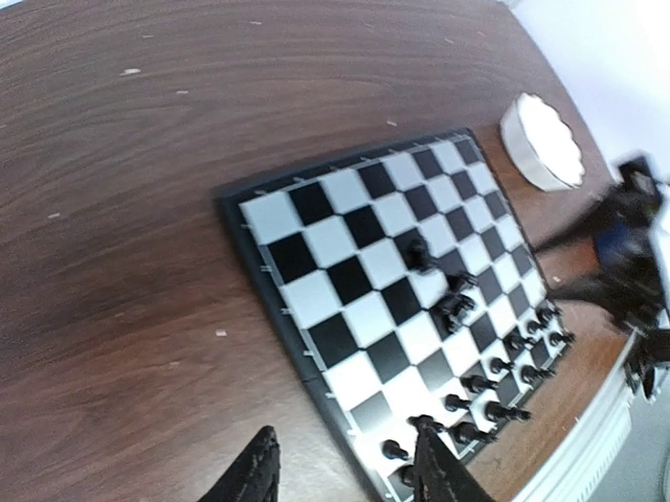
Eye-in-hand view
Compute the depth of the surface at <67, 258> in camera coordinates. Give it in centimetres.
around 19.2 centimetres
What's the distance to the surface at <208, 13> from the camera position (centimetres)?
around 28.2 centimetres
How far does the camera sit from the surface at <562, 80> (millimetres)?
around 573 millimetres
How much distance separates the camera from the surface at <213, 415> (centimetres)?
around 20.9 centimetres
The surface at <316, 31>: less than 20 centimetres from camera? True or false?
false
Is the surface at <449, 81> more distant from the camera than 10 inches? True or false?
true
